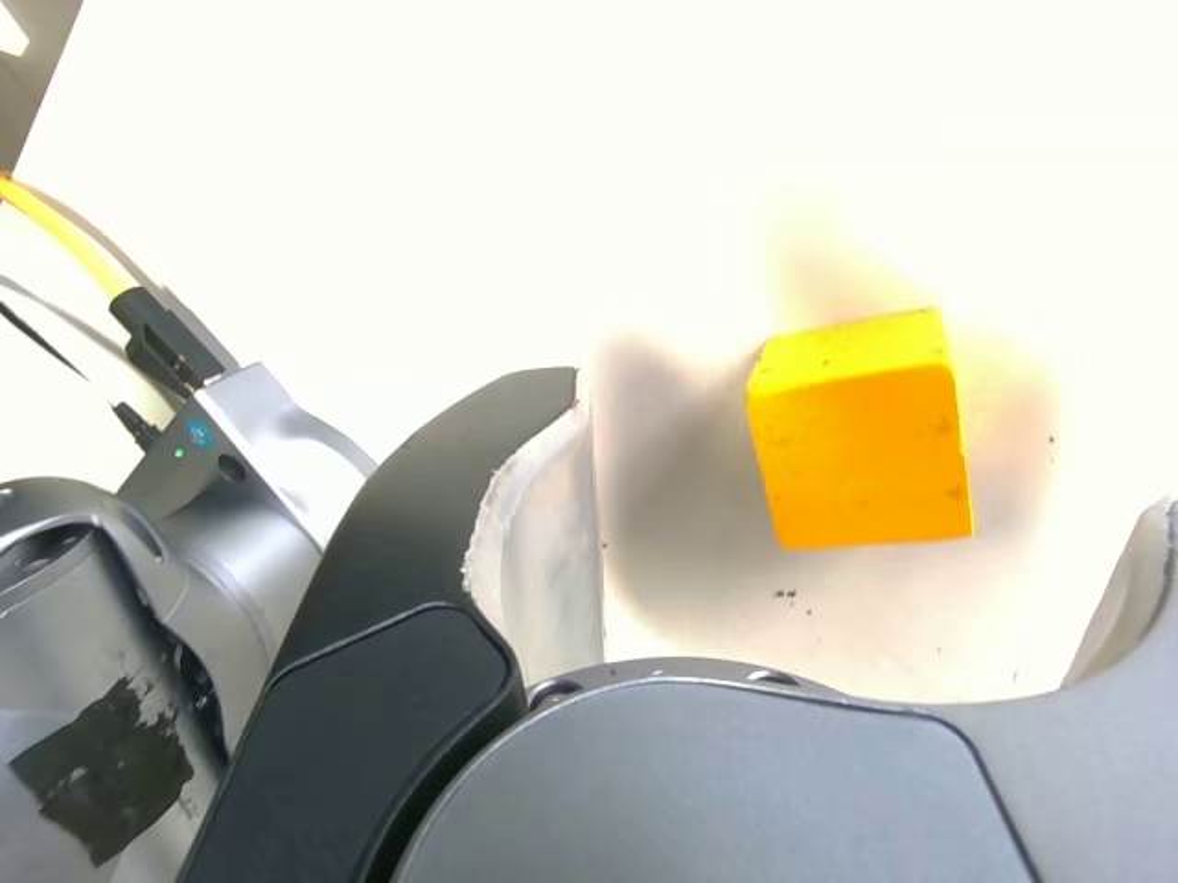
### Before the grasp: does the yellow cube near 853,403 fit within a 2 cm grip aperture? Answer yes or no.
No.

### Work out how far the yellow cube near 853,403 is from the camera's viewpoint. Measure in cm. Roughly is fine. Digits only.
14

